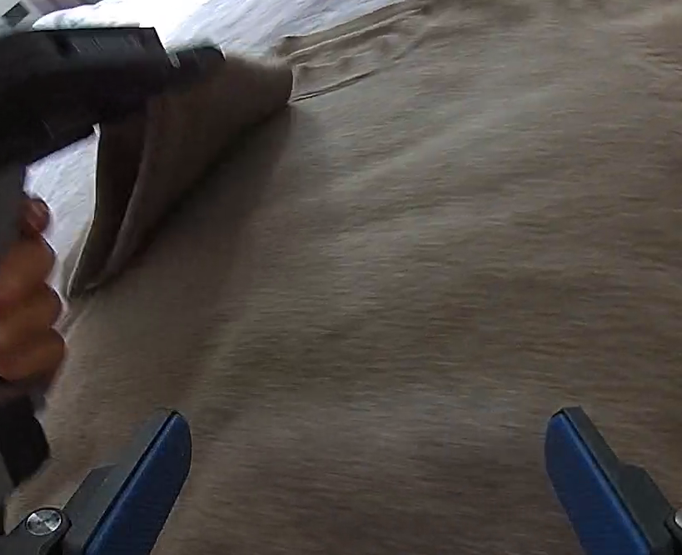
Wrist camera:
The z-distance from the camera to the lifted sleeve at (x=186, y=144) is 25.4 centimeters.
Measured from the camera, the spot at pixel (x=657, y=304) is 12.0 centimeters away.
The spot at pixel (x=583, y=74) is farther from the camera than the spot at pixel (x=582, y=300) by 5.0 centimeters.
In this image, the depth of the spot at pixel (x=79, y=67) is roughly 11.8 centimeters.
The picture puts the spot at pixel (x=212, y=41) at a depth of 50.7 centimeters.
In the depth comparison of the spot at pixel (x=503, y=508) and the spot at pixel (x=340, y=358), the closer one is the spot at pixel (x=503, y=508).
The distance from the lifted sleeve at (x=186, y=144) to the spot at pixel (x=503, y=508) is 22.4 centimeters.
